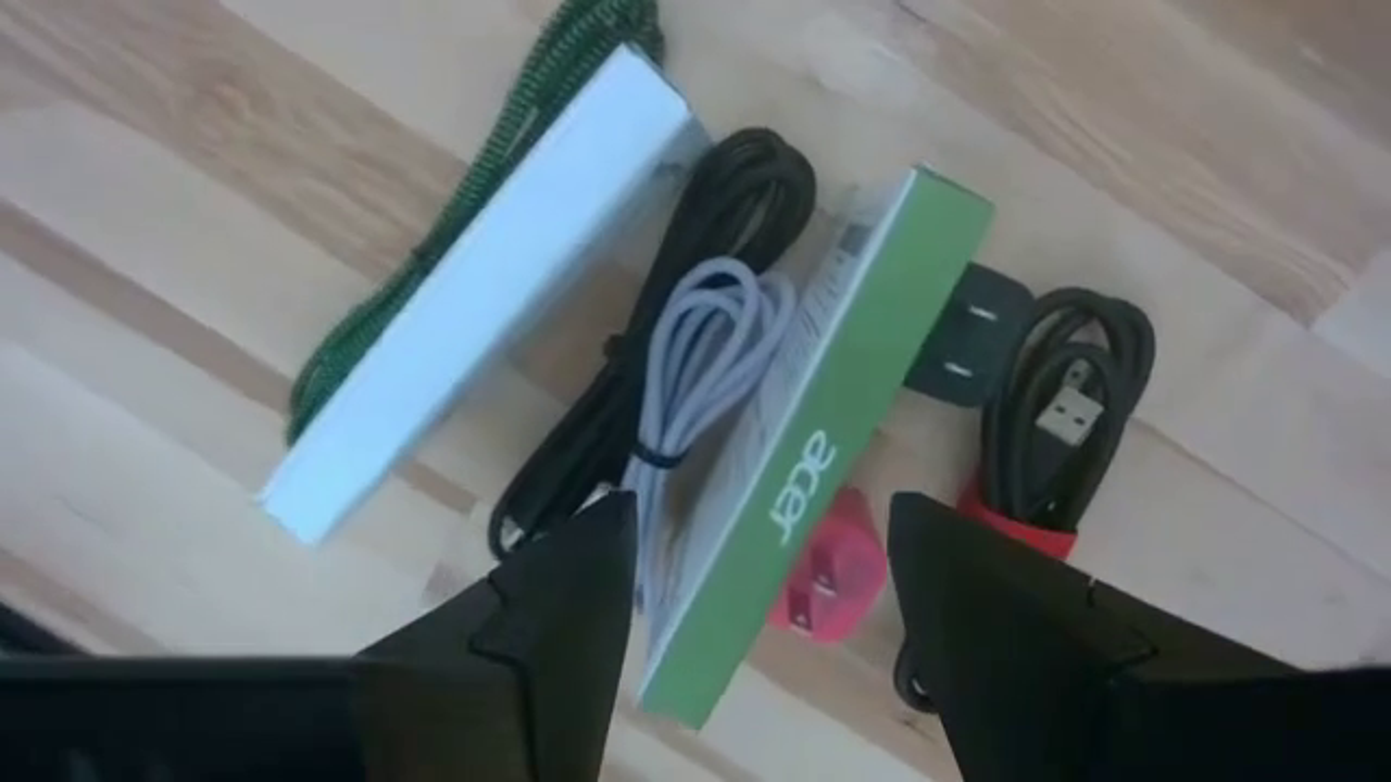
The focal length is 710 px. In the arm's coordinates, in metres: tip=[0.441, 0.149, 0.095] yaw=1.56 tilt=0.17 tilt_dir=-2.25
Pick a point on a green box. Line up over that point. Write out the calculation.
Green box: pixel (822, 446)
Where the gripper would land: (772, 468)
Error right in the picture: about 0.009 m
Error up in the picture: about 0.004 m
Picture right, in the arm's axes = (cos(yaw), sin(yaw)) = (cos(1.56), sin(1.56)) = (0.011, 1.000)
Picture up, in the arm's axes = (-sin(yaw), cos(yaw)) = (-1.000, 0.011)
Move = error right * picture right + error up * picture up = 0.009 * (0.011, 1.000) + 0.004 * (-1.000, 0.011) = (-0.004, 0.009) m
Target = tip + move = (0.441, 0.149) + (-0.004, 0.009) = (0.437, 0.158) m
Length of the move = sqrt((-0.004)^2 + 0.009^2) = 0.010 m
Already lined up (within 0.02 m)? 0.010 < 0.02, so yes
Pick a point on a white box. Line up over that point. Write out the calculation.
White box: pixel (485, 300)
Where the gripper would land: (772, 468)
Error right in the picture: about -0.053 m
Error up in the picture: about 0.029 m
Picture right, in the arm's axes = (cos(yaw), sin(yaw)) = (cos(1.56), sin(1.56)) = (0.011, 1.000)
Picture up, in the arm's axes = (-sin(yaw), cos(yaw)) = (-1.000, 0.011)
Move = error right * picture right + error up * picture up = -0.053 * (0.011, 1.000) + 0.029 * (-1.000, 0.011) = (-0.030, -0.053) m
Target = tip + move = (0.441, 0.149) + (-0.030, -0.053) = (0.411, 0.096) m
Length of the move = sqrt((-0.030)^2 + (-0.053)^2) = 0.061 m
Already lined up (within 0.02 m)? 0.061 >= 0.02, so no
